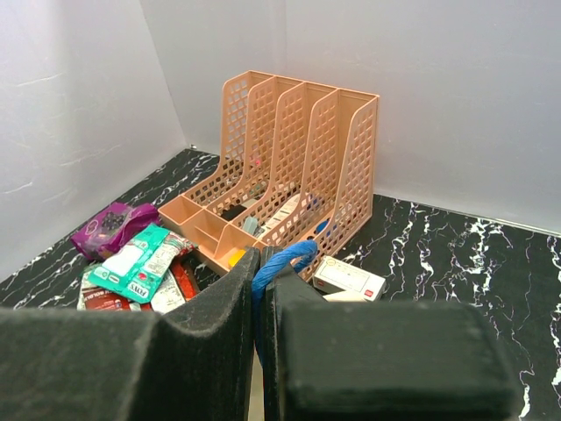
<question>distance camera the spot at (543, 40)
Answer in millimeters.</question>
<answer>524 mm.</answer>
<question>How much extra depth does the spot at (93, 181) have over the spot at (239, 82) in millimeters?</question>
<answer>139 mm.</answer>
<question>depth of the spot at (542, 135)
Answer in millimeters.</question>
<answer>596 mm.</answer>
<question>From the viewpoint of this shot, is the spot at (333, 338) under 20 mm away?</question>
<answer>No.</answer>
<question>Now find how far the spot at (319, 192) is from the spot at (239, 82). Answer in millimeters.</question>
<answer>298 mm.</answer>
